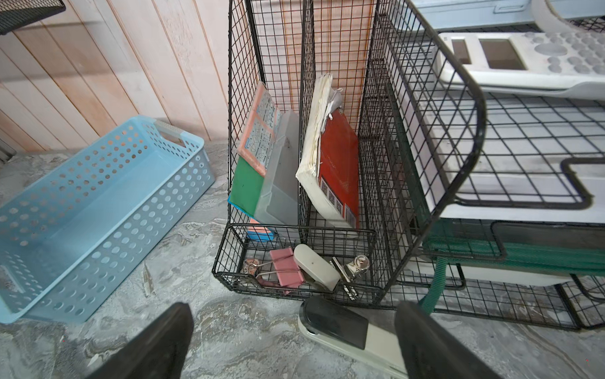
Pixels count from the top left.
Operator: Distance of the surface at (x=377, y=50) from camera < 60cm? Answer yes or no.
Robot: Yes.
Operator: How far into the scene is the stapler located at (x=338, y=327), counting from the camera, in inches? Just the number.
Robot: 8.7
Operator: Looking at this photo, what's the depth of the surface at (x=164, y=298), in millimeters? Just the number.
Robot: 315
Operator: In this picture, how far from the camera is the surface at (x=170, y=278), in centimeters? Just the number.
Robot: 33.3
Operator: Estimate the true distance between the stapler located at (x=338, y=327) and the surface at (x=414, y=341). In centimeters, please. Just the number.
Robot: 14.9
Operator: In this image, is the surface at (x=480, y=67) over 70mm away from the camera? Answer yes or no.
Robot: Yes.
